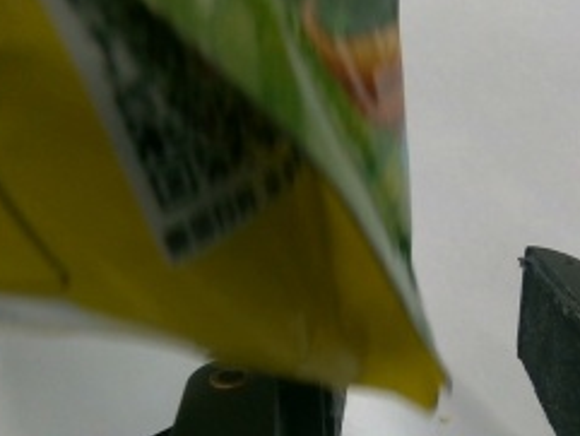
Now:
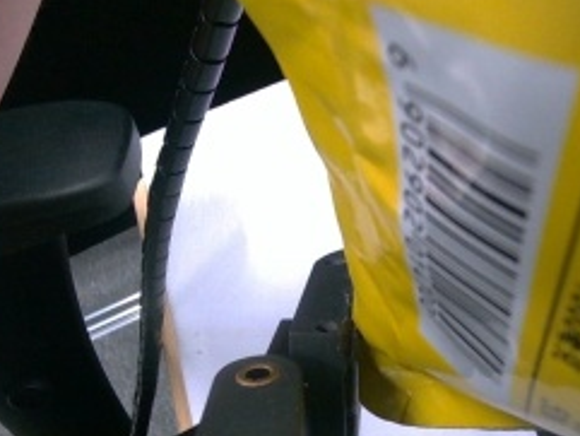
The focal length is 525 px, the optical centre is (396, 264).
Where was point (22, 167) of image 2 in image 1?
out of view
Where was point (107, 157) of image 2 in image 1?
out of view
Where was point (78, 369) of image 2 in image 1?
out of view
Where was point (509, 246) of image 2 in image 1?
moved
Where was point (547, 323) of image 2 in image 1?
moved
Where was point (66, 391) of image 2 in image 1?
out of view
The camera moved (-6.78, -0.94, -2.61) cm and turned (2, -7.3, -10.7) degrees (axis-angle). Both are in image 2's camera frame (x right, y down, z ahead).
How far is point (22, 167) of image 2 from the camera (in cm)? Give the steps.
Match in image 1: out of view, so can't triangulate
Estimated depth: about 21.3 cm
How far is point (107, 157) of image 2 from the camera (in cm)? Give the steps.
Match in image 1: out of view, so can't triangulate
Estimated depth: about 21.9 cm
